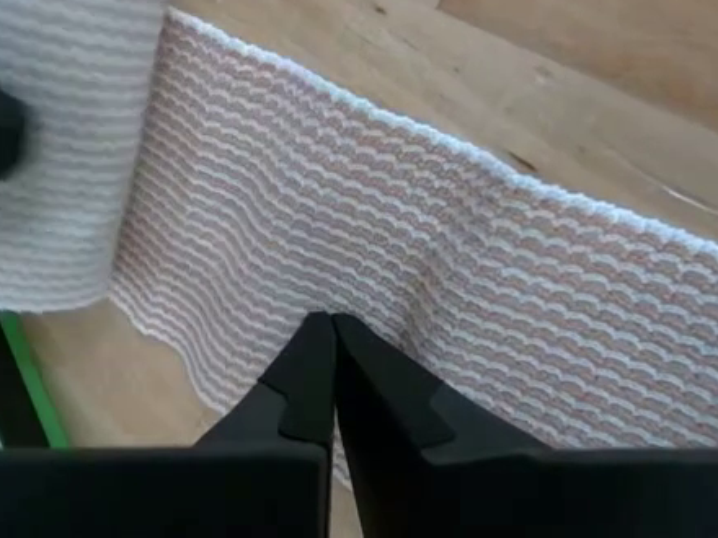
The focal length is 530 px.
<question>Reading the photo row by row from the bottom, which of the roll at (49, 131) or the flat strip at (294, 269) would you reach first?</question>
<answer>the flat strip</answer>
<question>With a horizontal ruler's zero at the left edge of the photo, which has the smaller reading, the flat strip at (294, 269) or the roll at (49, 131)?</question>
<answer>the roll</answer>
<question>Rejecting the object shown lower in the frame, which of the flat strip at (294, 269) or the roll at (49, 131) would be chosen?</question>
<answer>the roll</answer>
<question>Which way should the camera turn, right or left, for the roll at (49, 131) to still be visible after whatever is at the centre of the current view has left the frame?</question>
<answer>left</answer>
